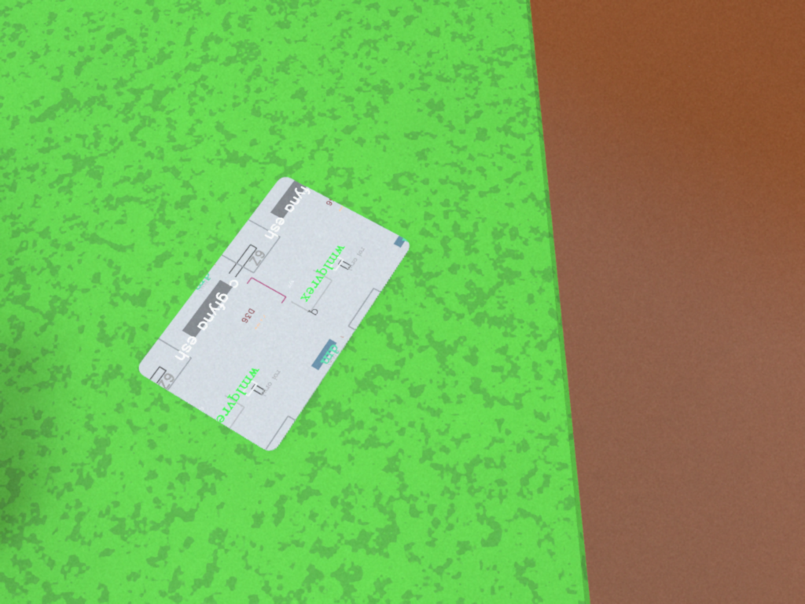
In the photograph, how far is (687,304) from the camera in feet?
3.888

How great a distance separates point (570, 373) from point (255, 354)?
0.899m

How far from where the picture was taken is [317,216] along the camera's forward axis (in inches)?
12.28

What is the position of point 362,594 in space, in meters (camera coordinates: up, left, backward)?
(-0.086, 0.012, -0.262)

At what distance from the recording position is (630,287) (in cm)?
119.6

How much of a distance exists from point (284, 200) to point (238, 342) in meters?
0.055

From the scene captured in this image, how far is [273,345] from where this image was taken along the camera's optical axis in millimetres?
293

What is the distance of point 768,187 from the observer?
1255 mm

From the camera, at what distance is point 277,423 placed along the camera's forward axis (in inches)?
11.11

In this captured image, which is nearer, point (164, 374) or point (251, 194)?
point (164, 374)

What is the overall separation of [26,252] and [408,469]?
0.152 m

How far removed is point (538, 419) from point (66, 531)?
149 millimetres

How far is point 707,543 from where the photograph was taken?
1062mm

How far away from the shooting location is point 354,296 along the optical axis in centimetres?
30.0

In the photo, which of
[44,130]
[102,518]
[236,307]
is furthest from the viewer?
[44,130]

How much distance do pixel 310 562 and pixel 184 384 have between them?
7.0cm

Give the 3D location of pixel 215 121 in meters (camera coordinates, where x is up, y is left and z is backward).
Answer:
(0.067, 0.069, -0.329)

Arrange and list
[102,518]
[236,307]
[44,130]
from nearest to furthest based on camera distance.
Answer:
[102,518], [236,307], [44,130]

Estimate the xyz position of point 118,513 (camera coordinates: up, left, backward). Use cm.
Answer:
(-6.5, 8.7, -27.2)

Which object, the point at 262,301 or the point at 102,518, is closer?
the point at 102,518

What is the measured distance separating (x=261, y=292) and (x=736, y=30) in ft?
4.176

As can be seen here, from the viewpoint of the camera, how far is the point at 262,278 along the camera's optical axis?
0.303 meters
